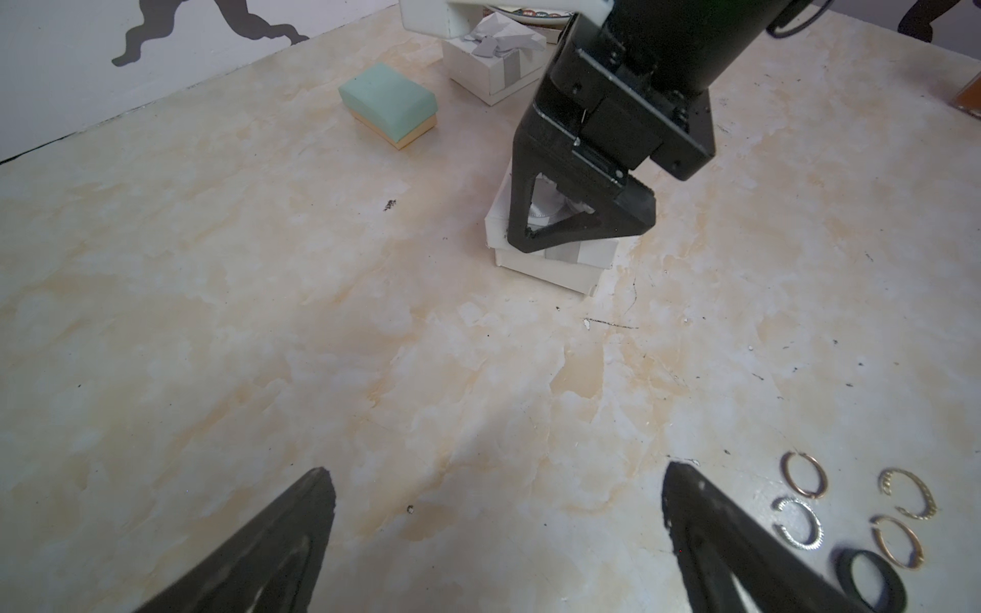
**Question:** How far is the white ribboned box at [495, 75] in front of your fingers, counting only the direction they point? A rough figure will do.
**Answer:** approx. 12 in

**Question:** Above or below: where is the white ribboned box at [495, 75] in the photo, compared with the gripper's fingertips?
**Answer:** above

